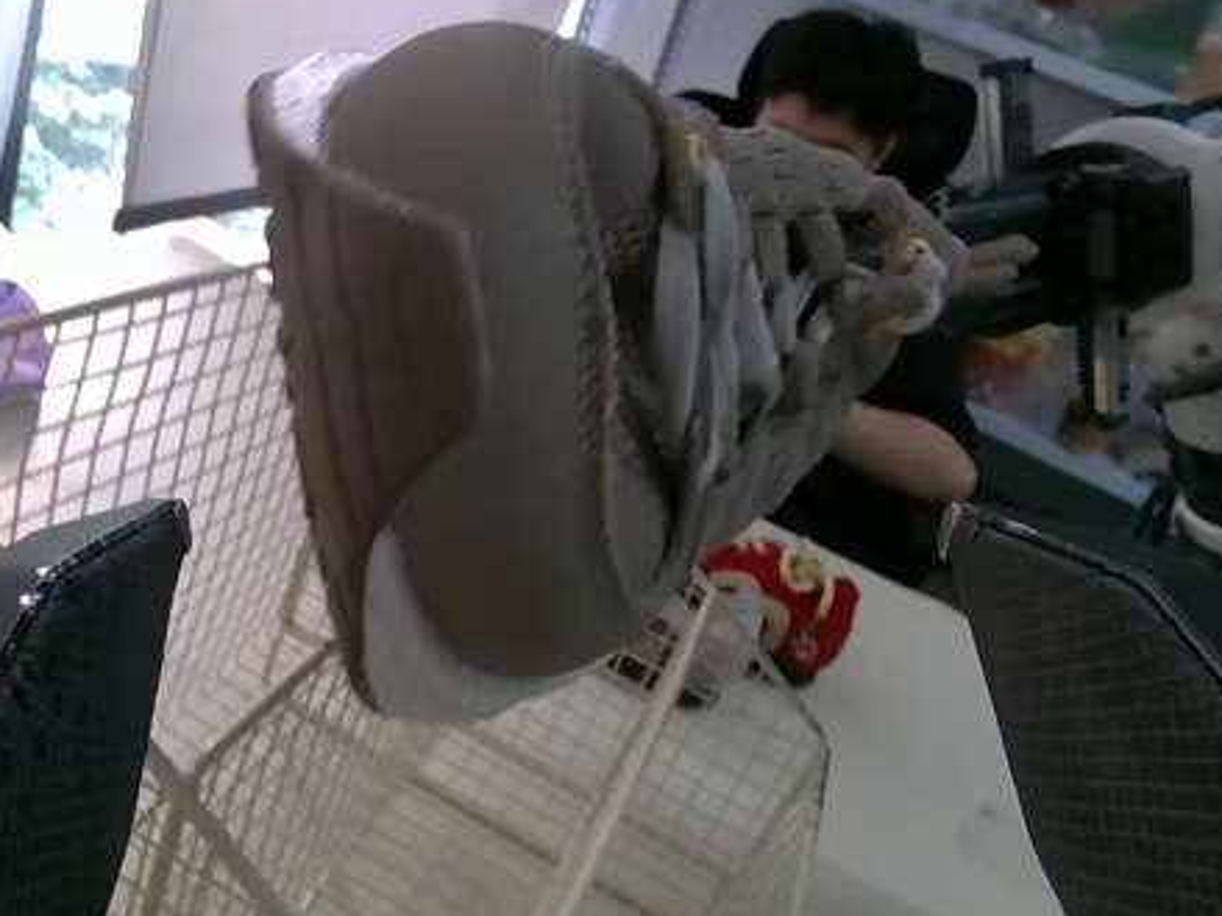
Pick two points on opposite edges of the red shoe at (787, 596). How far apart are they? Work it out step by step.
Real span ≈ 5.3 cm
Edge pixels: (760, 619), (827, 564)
Span in pixels = √((827 - 760)² + (619 - 564)²) = 87 px
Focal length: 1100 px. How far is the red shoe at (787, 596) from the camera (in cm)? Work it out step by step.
Depth = focal length × real span / span in pixels = 1100 × 5.3 / 87 = 67.0 cm
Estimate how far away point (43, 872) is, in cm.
7.0
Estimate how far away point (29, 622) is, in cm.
7.1
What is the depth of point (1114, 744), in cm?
7.6
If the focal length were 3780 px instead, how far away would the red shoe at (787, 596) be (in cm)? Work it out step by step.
Depth = focal length × real span / span in pixels = 3780 × 5.3 / 87 = 230.3 cm
